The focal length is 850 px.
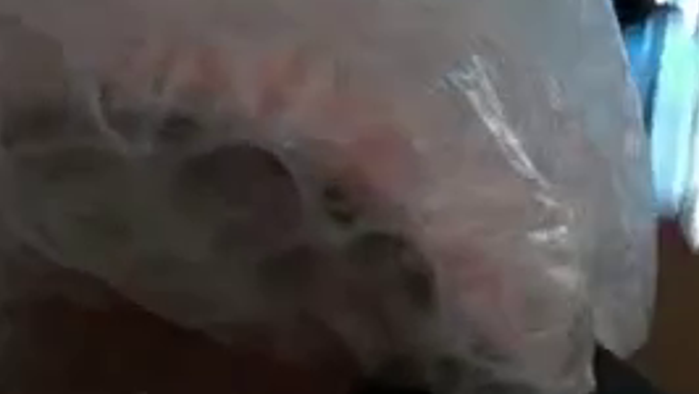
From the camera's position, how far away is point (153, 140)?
81 millimetres

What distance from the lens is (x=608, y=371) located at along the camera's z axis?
0.266ft

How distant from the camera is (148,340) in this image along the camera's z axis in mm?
96

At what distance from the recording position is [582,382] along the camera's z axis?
78 mm

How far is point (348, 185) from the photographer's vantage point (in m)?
0.079
